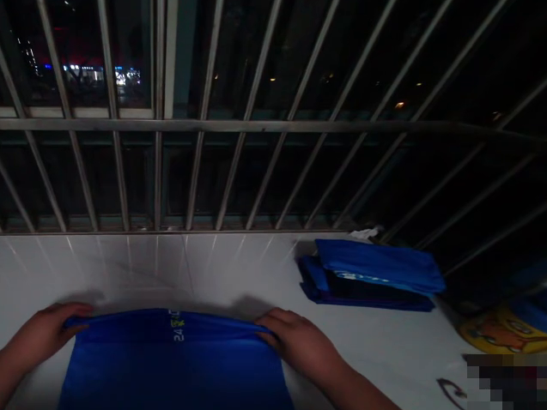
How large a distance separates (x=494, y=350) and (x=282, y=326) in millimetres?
486

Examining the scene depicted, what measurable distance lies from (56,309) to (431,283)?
0.794 metres

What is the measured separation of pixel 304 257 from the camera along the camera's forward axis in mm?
823

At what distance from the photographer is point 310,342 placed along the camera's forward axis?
434 mm

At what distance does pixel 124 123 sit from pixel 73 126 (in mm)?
114

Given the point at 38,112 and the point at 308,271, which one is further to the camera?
the point at 308,271

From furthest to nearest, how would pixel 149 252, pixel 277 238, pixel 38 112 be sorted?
pixel 277 238 → pixel 149 252 → pixel 38 112

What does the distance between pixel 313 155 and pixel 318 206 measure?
0.760ft

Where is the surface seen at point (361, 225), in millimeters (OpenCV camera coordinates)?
(277, 103, 1112)

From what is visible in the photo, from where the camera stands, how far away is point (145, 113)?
23.58 inches

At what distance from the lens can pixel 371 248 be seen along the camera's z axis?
808mm

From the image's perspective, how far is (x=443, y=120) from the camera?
34.84 inches

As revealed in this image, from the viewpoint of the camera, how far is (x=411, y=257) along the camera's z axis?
80.2 centimetres

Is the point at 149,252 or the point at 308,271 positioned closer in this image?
the point at 308,271

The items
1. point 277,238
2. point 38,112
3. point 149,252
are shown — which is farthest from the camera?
point 277,238

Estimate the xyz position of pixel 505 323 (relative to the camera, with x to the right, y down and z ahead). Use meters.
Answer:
(0.416, 0.312, 0.685)

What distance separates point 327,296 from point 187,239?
468mm

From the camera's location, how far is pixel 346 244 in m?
0.789

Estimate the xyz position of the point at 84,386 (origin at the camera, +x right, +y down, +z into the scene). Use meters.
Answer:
(-0.295, 0.407, 0.322)

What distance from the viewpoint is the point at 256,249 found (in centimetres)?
100.4

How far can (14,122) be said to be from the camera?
446mm

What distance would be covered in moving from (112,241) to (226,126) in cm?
58.2
